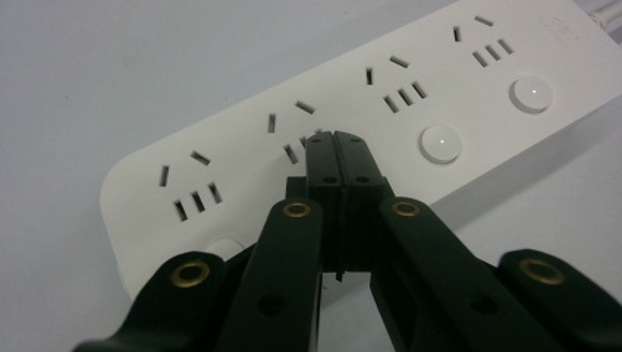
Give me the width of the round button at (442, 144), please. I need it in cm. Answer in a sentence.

From the image, the width of the round button at (442, 144) is estimated at 1.4 centimetres.

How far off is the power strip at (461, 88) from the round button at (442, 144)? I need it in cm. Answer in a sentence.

The distance from the round button at (442, 144) to the power strip at (461, 88) is 2.6 centimetres.

